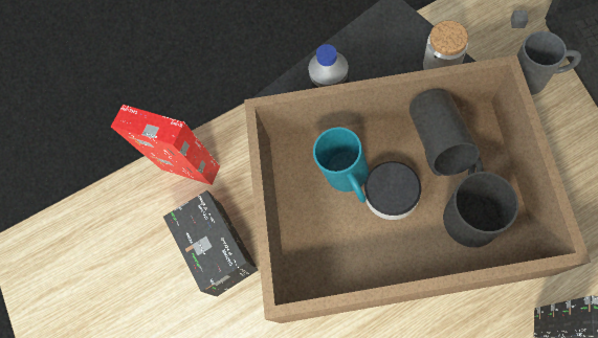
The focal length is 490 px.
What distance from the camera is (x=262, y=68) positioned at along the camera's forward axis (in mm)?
1922

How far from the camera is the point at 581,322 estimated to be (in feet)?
1.679

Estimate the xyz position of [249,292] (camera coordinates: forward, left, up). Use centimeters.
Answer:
(73.4, 7.0, -17.9)

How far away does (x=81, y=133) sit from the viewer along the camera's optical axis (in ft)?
6.310

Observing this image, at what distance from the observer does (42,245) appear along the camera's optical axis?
0.801 m

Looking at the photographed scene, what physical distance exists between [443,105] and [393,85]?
0.078 meters

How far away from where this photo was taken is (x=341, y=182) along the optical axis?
70.8cm

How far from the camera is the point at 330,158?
0.770 meters

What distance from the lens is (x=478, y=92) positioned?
74.2 centimetres

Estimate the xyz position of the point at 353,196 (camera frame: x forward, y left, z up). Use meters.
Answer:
(0.757, -0.085, -0.042)

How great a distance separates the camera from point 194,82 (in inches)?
76.35

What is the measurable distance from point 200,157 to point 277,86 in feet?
0.660

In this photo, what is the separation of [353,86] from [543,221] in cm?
32.7

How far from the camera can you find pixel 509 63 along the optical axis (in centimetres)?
67.1

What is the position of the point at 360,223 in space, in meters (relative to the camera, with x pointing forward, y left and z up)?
(0.742, -0.094, -0.082)
